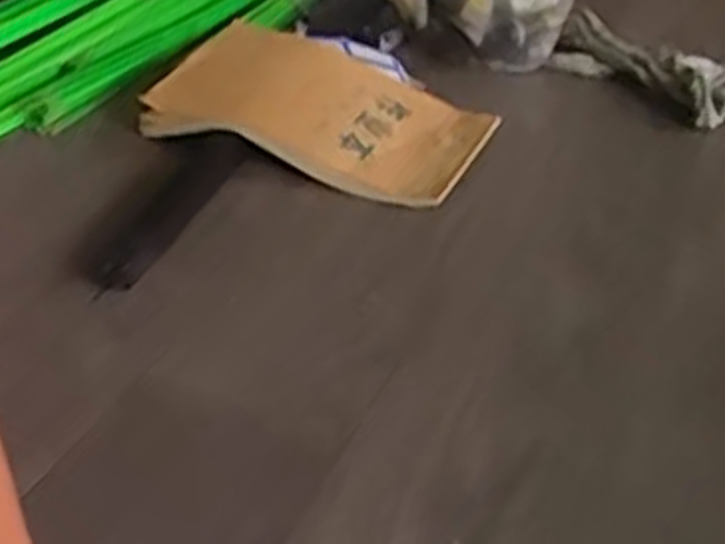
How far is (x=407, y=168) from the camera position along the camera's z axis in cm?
89.2

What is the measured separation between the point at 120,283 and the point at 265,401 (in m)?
0.13

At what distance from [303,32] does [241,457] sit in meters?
0.54

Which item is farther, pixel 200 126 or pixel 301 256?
pixel 200 126

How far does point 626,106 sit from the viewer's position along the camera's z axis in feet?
3.53

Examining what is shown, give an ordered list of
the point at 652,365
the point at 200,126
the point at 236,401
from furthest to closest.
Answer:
the point at 200,126 > the point at 652,365 > the point at 236,401

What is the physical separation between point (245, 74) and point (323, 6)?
25.1 cm

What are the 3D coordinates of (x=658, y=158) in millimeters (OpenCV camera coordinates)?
(244, -94, 999)

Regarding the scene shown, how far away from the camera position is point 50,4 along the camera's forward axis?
112.6cm

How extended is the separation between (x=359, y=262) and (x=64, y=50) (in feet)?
1.26

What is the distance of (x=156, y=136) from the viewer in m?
0.90

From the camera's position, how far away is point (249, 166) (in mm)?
870

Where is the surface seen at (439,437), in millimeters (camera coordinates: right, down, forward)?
(42, 94, 645)

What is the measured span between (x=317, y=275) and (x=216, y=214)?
87 millimetres

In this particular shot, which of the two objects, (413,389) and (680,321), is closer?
(413,389)

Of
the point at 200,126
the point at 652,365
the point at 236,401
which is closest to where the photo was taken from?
the point at 236,401

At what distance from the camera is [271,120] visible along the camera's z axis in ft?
2.90

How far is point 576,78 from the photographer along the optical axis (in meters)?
1.11

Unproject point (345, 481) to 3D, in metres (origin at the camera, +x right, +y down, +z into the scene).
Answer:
(-0.010, 0.110, 0.590)

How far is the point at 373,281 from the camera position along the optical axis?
0.79 meters

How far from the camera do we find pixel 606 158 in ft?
3.24

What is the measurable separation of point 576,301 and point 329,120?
0.25 meters

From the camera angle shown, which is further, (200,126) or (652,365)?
(200,126)
